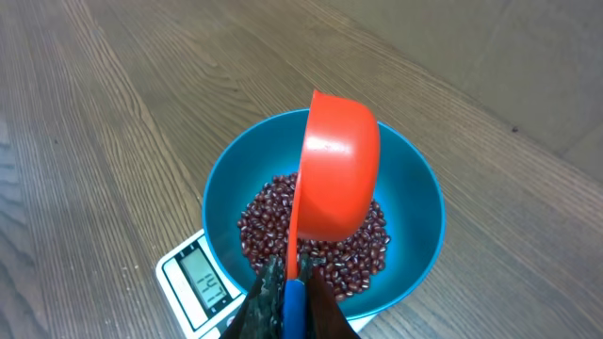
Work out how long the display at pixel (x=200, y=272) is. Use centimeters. 5
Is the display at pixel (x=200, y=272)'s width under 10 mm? no
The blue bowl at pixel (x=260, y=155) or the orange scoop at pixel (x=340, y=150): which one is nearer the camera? orange scoop
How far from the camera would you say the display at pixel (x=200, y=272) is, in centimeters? 27
